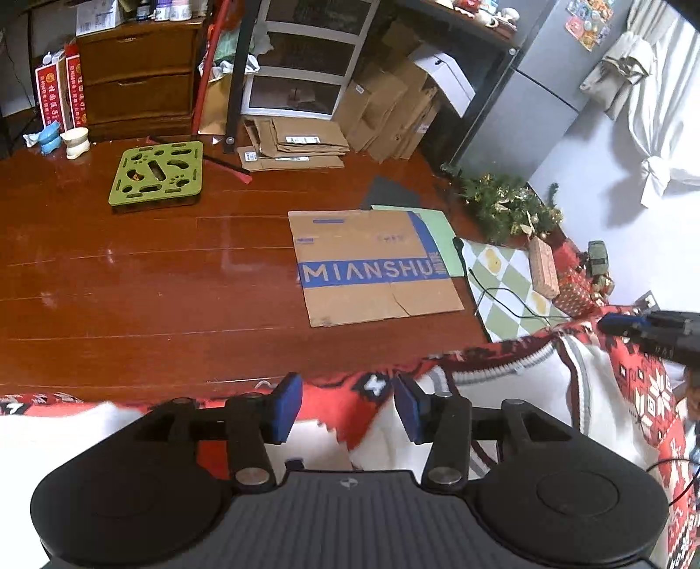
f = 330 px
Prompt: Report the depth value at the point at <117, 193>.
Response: From the look of it, the point at <117, 193> is 0.796 m from the camera.

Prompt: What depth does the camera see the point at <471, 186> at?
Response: The estimated depth of the point at <471, 186> from the camera is 1.278 m.

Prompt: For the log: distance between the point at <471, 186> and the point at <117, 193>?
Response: As the crow flies, the point at <471, 186> to the point at <117, 193> is 1.362 m.

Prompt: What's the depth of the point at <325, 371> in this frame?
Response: The picture puts the point at <325, 371> at a depth of 0.752 m.

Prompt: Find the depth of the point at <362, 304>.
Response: The z-distance from the camera to the point at <362, 304> is 0.865 m.

